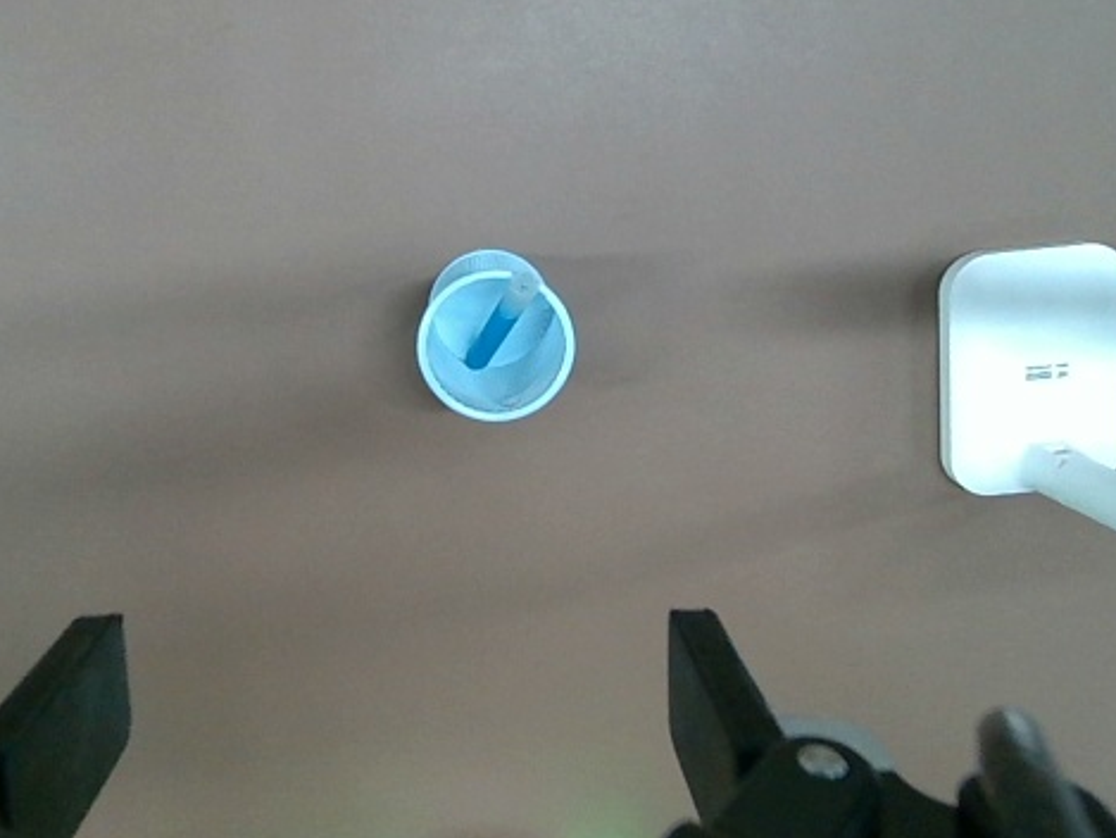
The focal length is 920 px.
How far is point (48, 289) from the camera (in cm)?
62.2
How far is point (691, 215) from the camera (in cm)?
61.3
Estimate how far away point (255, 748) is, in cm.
67.9
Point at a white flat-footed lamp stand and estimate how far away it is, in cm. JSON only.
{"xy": [1031, 320], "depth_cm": 60.6}
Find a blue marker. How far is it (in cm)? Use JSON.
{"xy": [524, 286], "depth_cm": 54.1}
